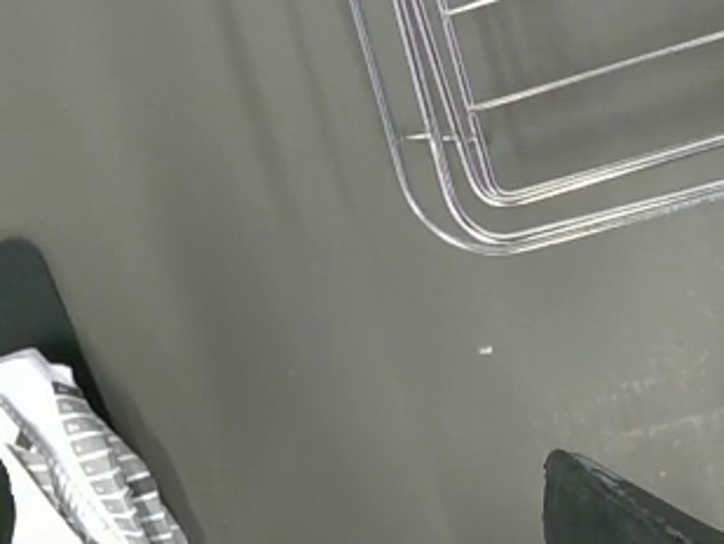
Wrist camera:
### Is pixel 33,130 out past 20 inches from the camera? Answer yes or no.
No.

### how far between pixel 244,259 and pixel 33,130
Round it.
They're about 4 inches apart.

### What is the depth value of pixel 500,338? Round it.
It's about 12 inches away.

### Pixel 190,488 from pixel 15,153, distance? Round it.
Just about 6 inches.

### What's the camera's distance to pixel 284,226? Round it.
I'd say 13 inches.

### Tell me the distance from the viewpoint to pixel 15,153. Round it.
It's roughly 13 inches from the lens.

